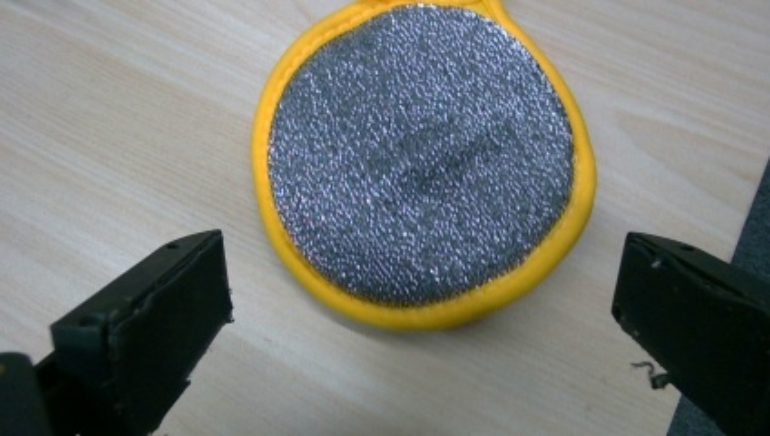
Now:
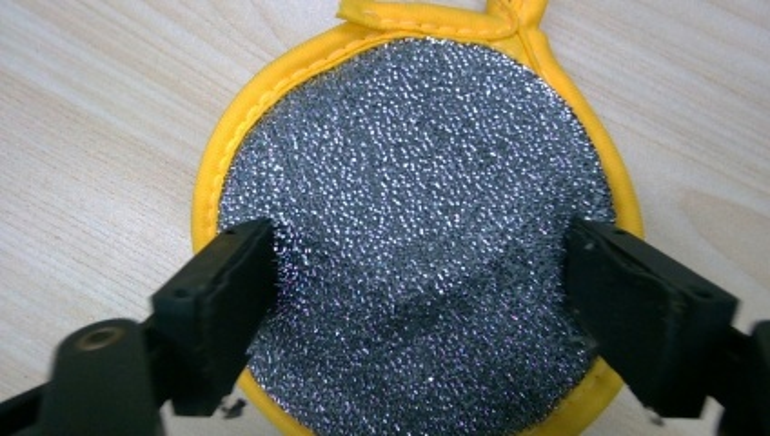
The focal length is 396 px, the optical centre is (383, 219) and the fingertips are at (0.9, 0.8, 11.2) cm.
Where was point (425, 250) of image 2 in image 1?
[424, 135]
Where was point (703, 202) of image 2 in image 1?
[636, 121]
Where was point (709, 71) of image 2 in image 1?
[630, 30]
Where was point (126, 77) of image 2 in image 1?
[199, 56]
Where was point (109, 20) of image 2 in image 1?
[188, 19]
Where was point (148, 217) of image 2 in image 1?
[214, 155]
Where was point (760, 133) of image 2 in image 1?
[670, 71]
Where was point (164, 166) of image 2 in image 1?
[227, 117]
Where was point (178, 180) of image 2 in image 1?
[238, 127]
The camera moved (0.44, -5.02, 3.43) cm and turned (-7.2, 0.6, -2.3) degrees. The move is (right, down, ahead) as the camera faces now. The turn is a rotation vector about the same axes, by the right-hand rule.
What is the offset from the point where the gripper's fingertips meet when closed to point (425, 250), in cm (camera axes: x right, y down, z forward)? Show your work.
Match in image 1: (424, 135)
Lens distortion: small
Corrected for the turn = (424, 135) rotated by (7.2, -0.6, 2.3) degrees = (426, 83)
Disparity in y = 83 - 250 = -167 px
Pixels from centre = 83 - 219 = -136 px
Depth = (focal length × move down - pixels from centre × move ahead) / disparity = (396 × (-5.02) - (-136) × 3.43) / (-167) = (-1987.92 - (-466.48)) / (-167) = -1521.44 / (-167) = 9.1 cm
Right of the camera = (x - centre x) × depth / focal length = (425 - 383) × 9.1 / 396 = 1.0 cm
Down from the camera = (y - centre y) × depth / focal length = (250 - 219) × 9.1 / 396 = 0.7 cm
From the fingertips = (right, down, depth) - fingertips = (1.0, 0.7, 9.1) - (0.9, 0.8, 11.2) = (0.1, -0.1, -2.1) cm
Between the fingers? yes
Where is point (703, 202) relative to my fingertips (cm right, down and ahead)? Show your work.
Match in image 1: (636, 121)
Lens distortion: small
Corrected for the turn = (636, 121) rotated by (7.2, -0.6, 2.3) degrees = (645, 78)
Disparity in y = 78 - 202 = -124 px
Pixels from centre = 78 - 219 = -141 px
Depth = (focal length × move down - pixels from centre × move ahead) / disparity = (396 × (-5.02) - (-141) × 3.43) / (-124) = (-1987.92 - (-483.63)) / (-124) = -1504.29 / (-124) = 12.1 cm
Right of the camera = (x - centre x) × depth / focal length = (703 - 383) × 12.1 / 396 = 9.8 cm
Down from the camera = (y - centre y) × depth / focal length = (202 - 219) × 12.1 / 396 = -0.5 cm
From the fingertips = (right, down, depth) - fingertips = (9.8, -0.5, 12.1) - (0.9, 0.8, 11.2) = (8.9, -1.3, 0.9) cm
Between the fingers? no
